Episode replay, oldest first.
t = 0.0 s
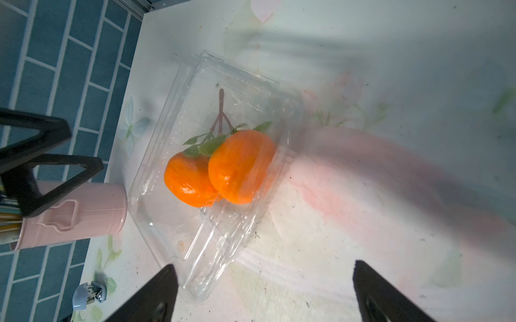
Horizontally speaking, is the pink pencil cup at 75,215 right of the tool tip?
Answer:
no
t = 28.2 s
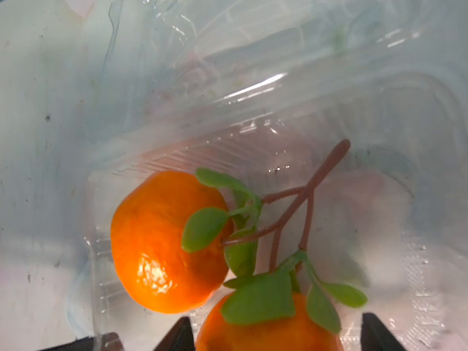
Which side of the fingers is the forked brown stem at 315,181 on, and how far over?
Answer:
2.4 cm right
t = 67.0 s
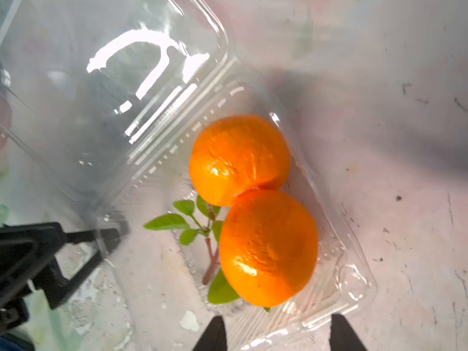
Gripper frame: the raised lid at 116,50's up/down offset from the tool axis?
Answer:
6.9 cm up
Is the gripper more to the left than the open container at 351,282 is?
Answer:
yes
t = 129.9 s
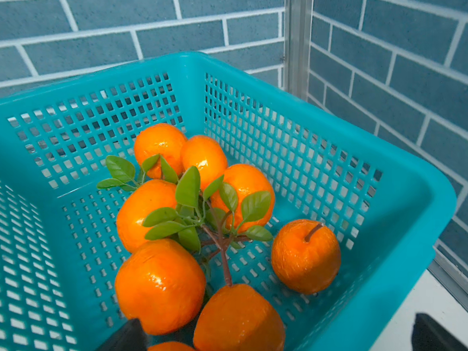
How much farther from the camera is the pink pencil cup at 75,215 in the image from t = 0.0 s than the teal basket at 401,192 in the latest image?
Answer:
8.5 cm
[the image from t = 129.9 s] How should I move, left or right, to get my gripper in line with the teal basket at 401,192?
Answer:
right
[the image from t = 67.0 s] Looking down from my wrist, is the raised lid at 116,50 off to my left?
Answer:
yes
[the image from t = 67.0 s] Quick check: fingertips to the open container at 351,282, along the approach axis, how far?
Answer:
6.9 cm
